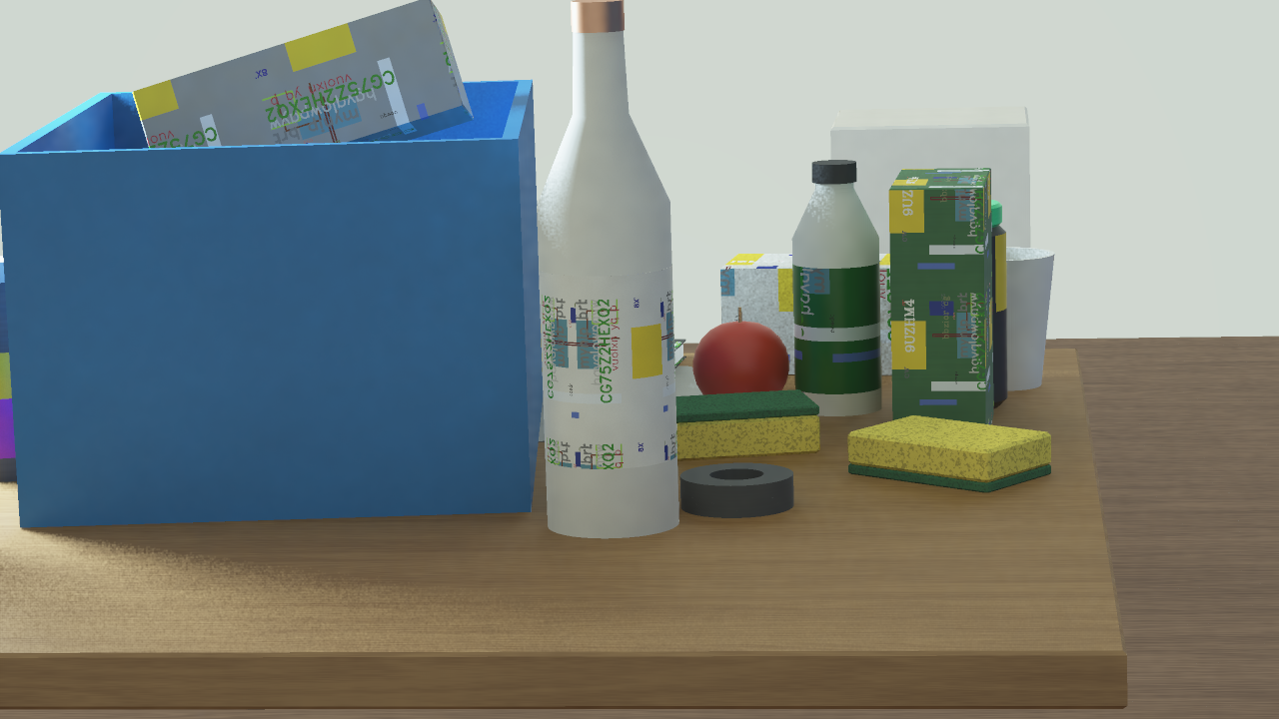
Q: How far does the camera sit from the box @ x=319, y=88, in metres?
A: That's 2.14 m.
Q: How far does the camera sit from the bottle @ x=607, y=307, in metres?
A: That's 1.87 m.
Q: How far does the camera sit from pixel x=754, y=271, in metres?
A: That's 2.39 m.
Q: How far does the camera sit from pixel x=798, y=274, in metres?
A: That's 2.23 m.
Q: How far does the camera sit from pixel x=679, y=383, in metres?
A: That's 2.37 m.
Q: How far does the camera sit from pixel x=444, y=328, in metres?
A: That's 1.94 m.
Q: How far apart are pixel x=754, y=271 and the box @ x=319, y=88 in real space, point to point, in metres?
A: Just about 0.40 m.
